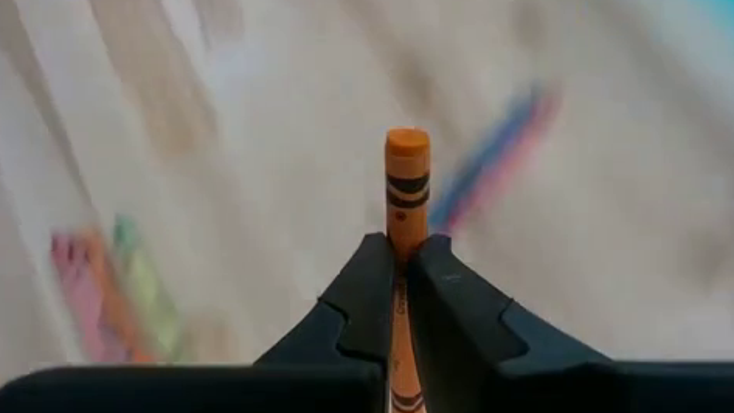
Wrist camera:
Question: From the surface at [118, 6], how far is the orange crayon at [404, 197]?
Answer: 29 centimetres

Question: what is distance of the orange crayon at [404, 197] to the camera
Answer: 10 centimetres

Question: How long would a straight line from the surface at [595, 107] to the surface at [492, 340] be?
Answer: 22 centimetres

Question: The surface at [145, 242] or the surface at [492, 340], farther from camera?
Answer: the surface at [145, 242]

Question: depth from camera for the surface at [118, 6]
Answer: 30 centimetres

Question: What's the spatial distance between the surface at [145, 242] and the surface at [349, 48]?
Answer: 15 centimetres

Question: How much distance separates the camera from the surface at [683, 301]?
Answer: 23 centimetres

